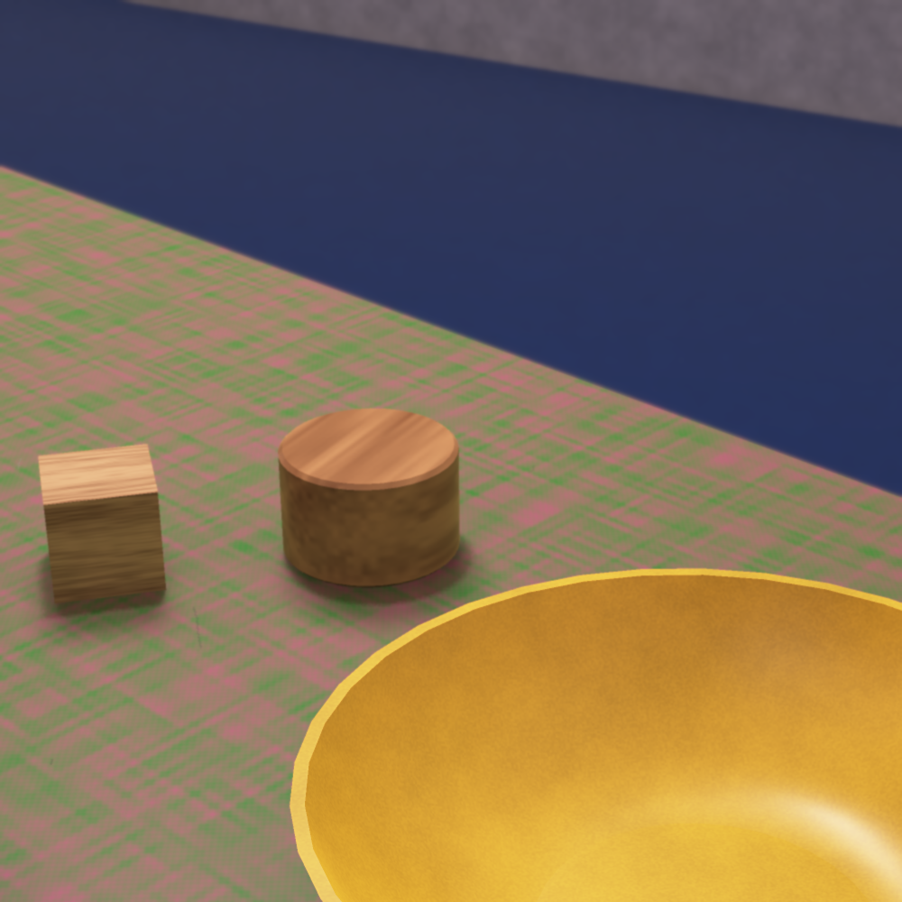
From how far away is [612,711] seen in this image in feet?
1.55

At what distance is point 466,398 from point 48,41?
4002mm

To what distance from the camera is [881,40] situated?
3779mm

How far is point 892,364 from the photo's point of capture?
9.210 feet

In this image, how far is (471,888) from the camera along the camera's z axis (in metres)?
0.43

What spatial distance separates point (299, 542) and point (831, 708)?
0.549 feet

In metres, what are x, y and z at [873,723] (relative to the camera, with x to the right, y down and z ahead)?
(0.098, 0.063, 0.460)

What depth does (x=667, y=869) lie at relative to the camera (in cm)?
44.0

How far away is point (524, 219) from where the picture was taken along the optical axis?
3.37 meters

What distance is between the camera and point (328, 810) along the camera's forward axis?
409 millimetres

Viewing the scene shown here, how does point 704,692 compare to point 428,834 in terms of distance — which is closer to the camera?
point 428,834

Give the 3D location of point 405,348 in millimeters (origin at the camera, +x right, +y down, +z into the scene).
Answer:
(-16, -37, 713)

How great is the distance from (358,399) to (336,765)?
0.876 ft

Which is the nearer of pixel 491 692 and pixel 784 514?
pixel 491 692

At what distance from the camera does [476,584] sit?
0.56 m

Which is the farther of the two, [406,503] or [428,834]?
[406,503]

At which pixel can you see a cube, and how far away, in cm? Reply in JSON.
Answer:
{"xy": [102, 523], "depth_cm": 54.7}

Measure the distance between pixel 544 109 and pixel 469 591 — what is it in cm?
347.2
